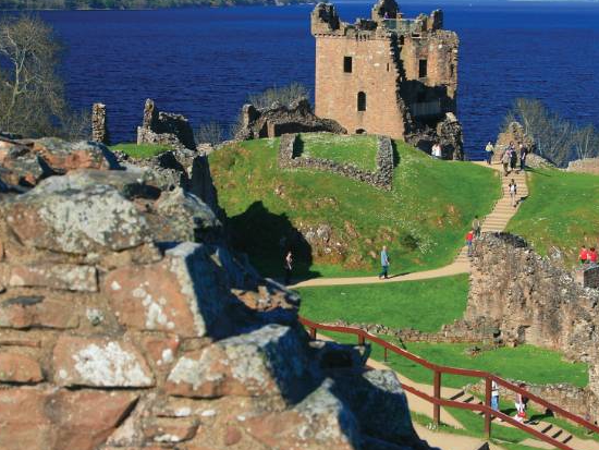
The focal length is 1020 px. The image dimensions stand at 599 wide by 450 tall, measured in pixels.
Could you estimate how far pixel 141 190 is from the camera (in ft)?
24.2

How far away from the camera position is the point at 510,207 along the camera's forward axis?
160ft

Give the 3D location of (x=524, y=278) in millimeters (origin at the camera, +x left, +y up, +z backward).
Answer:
(-7619, -1815, -34182)

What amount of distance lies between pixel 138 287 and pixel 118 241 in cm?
31

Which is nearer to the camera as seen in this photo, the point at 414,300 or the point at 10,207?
the point at 10,207

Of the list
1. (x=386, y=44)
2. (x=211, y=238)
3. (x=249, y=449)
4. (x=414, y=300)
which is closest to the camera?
(x=249, y=449)

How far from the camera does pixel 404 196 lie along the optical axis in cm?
4786

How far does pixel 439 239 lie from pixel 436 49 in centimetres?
2087

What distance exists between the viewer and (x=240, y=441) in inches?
239

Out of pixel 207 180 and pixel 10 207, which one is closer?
pixel 10 207

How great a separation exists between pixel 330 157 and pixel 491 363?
21.7 m

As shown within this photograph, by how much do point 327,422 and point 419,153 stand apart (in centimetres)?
4915

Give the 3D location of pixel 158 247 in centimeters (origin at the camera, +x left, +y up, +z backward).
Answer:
(84, -14, -625)

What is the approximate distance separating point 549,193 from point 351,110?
1543 cm

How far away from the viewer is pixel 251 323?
6666mm

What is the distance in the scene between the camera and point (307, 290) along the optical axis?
4028cm

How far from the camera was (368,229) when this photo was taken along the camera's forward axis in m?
44.9

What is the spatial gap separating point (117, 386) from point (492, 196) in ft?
148

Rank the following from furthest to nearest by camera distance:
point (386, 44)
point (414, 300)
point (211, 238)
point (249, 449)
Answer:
point (386, 44), point (414, 300), point (211, 238), point (249, 449)

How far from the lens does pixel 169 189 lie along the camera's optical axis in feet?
25.2

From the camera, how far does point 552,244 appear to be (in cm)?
4353

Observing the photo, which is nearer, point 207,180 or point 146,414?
point 146,414

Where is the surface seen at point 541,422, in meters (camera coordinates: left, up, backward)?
(-6.37, -5.20, -26.52)
